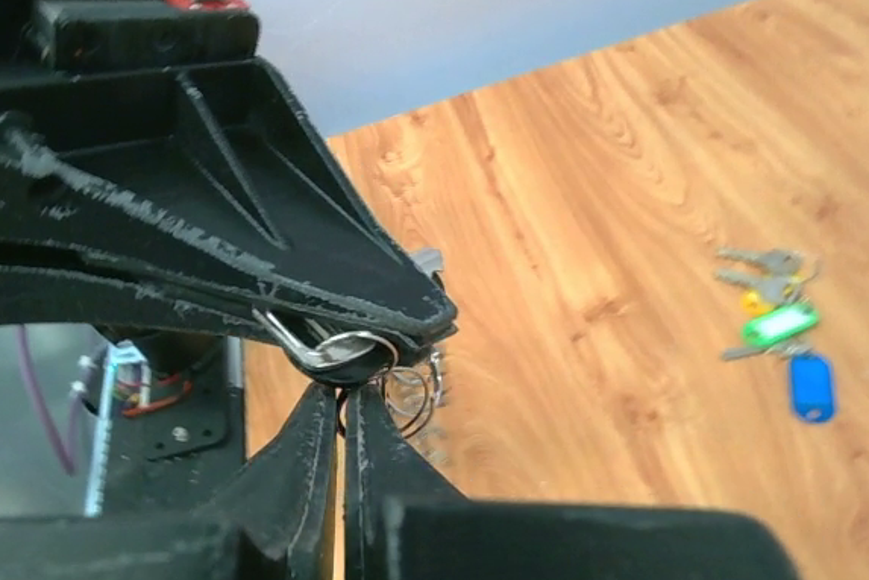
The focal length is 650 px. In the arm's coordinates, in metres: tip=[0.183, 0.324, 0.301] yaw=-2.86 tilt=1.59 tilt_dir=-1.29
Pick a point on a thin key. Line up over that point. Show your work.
Thin key: pixel (780, 261)
Where the gripper would land: (316, 398)
Error right in the picture: about 0.251 m
Error up in the picture: about 0.248 m
Picture right, in the arm's axes = (cos(yaw), sin(yaw)) = (cos(-2.86), sin(-2.86)) = (-0.961, -0.278)
Picture up, in the arm's axes = (-sin(yaw), cos(yaw)) = (0.278, -0.961)
Move = error right * picture right + error up * picture up = 0.251 * (-0.961, -0.278) + 0.248 * (0.278, -0.961) = (-0.172, -0.308) m
Goal = tip + move = (0.183, 0.324) + (-0.172, -0.308) = (0.011, 0.016) m
Length of the move = sqrt((-0.172)^2 + (-0.308)^2) = 0.353 m
Lined up before moving (within 0.02 m)? 0.353 >= 0.02, so no
